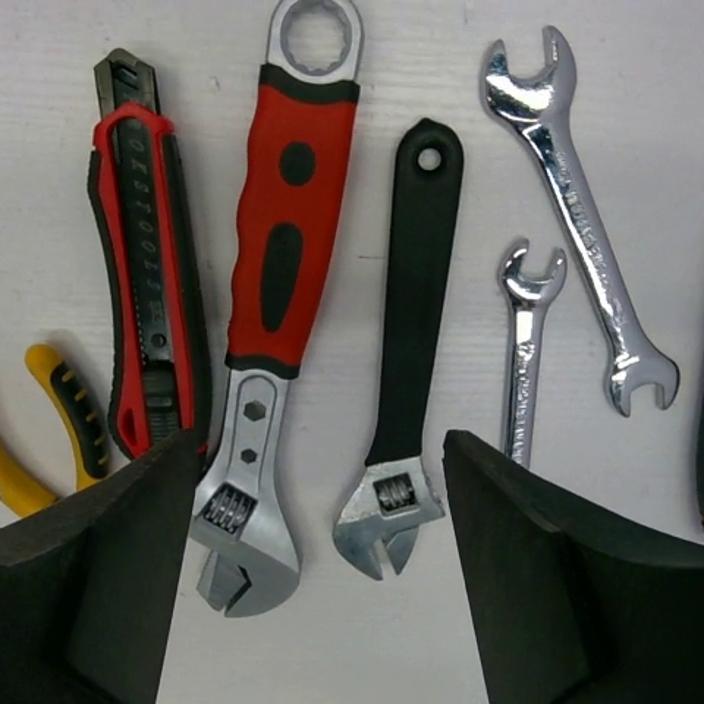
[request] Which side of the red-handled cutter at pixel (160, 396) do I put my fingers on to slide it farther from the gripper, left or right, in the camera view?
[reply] right
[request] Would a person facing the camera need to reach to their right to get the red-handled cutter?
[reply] yes
